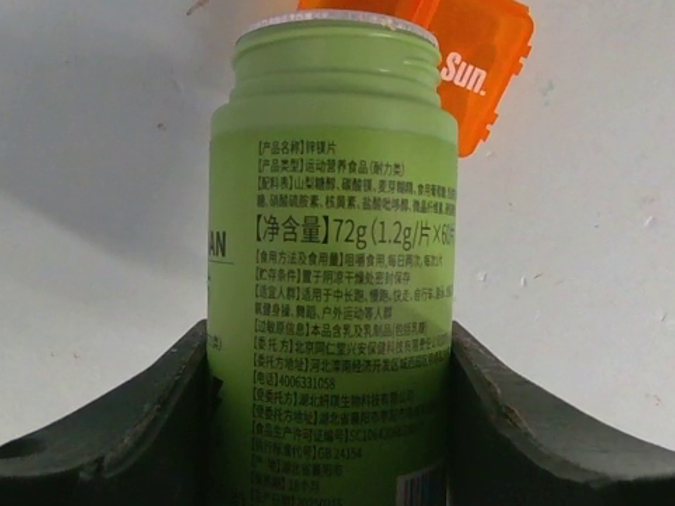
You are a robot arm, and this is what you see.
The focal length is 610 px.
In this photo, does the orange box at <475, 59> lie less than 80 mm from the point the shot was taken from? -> no
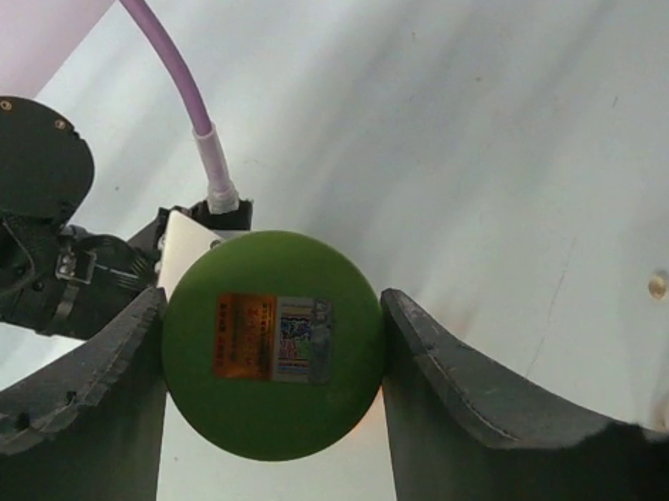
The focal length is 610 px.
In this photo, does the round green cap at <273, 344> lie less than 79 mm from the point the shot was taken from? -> no
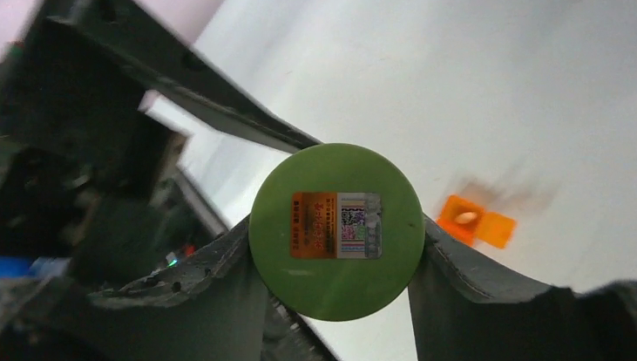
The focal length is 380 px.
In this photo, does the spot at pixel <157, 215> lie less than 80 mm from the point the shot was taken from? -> no
